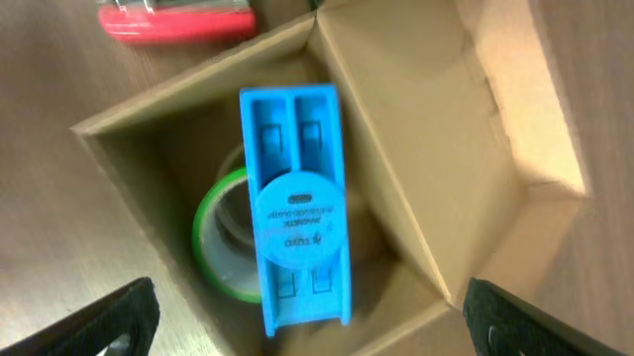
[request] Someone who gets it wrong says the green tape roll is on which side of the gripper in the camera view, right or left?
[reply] right
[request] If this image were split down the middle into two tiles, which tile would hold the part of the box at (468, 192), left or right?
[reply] right
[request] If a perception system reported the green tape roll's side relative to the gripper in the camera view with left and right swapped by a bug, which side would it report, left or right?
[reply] right
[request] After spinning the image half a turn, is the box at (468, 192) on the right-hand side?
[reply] no
